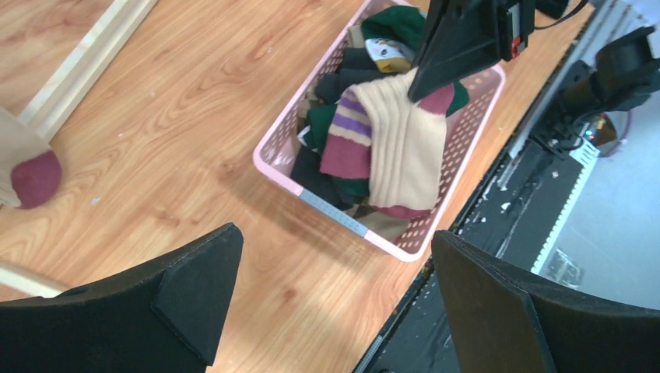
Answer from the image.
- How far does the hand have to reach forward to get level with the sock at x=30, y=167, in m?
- The sock at x=30, y=167 is 0.159 m ahead.
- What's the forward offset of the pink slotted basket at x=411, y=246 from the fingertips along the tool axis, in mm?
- Looks like 112 mm.
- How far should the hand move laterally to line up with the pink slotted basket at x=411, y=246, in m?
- Best guess: 0.083 m to the right.
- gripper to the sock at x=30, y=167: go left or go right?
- Left, no doubt.
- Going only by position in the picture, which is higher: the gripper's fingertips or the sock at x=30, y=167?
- The sock at x=30, y=167 is higher in the picture.
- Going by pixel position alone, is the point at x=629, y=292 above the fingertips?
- No.
